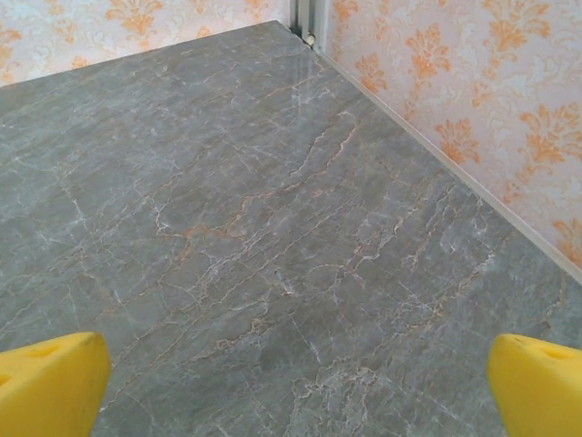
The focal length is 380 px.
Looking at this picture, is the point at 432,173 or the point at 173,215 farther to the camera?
the point at 432,173

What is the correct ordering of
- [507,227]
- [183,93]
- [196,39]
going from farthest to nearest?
[196,39], [183,93], [507,227]

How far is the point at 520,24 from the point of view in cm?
27.3

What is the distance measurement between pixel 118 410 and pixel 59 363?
0.476ft

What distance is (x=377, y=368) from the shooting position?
212 millimetres

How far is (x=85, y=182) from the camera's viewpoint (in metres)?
0.297

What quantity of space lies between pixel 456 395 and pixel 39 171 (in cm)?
33.5

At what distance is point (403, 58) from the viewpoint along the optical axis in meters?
0.392

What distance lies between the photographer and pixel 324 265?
25.2cm

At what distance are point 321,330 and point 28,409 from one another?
0.172 meters

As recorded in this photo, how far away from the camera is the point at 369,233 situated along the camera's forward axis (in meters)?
0.268

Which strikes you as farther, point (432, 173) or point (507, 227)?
point (432, 173)

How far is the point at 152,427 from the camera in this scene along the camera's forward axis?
0.194m

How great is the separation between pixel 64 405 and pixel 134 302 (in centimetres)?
16.3

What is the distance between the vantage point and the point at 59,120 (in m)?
0.343

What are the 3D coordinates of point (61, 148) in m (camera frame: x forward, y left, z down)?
(0.321, 0.194, -0.060)

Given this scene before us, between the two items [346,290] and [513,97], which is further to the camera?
[513,97]

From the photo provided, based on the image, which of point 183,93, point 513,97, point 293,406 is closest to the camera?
point 293,406

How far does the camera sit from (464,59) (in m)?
0.327

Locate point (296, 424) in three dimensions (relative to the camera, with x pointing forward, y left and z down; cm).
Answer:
(19.5, -0.3, 10.5)

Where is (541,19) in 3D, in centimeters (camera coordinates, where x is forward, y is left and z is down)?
(25.9, -17.7, -14.0)

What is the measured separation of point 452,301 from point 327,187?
0.120 m

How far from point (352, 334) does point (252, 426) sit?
0.073m
